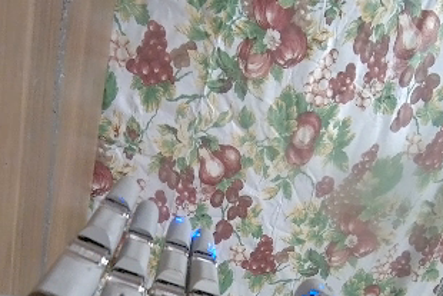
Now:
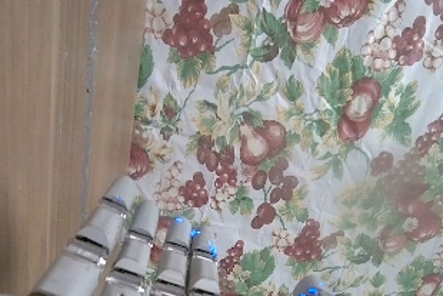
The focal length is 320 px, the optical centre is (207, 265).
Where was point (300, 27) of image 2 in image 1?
[251, 66]
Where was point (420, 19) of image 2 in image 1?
[351, 65]
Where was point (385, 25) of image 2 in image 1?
[322, 68]
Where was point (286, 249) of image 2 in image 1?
[243, 263]
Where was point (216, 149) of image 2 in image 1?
[176, 169]
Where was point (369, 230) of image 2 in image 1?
[316, 246]
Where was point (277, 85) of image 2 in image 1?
[232, 114]
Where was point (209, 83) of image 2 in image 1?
[170, 109]
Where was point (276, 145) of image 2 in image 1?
[232, 167]
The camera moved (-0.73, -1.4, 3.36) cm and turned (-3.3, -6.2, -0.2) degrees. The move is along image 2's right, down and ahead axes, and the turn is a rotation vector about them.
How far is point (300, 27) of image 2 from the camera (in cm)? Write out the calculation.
In image 1: (251, 66)
Lens distortion: small, but non-square pixels can throw off triangulation
Depth ≈ 50.8 cm
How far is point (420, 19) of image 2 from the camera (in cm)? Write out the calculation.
In image 1: (351, 65)
Lens distortion: small, but non-square pixels can throw off triangulation
Depth ≈ 50.6 cm
